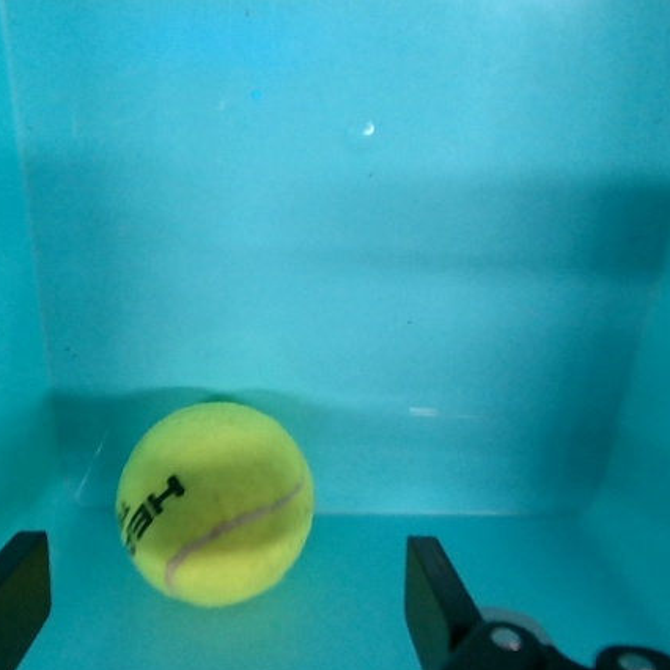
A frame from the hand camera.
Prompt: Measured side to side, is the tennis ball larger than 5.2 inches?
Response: no

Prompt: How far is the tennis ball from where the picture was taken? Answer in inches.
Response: 7.3

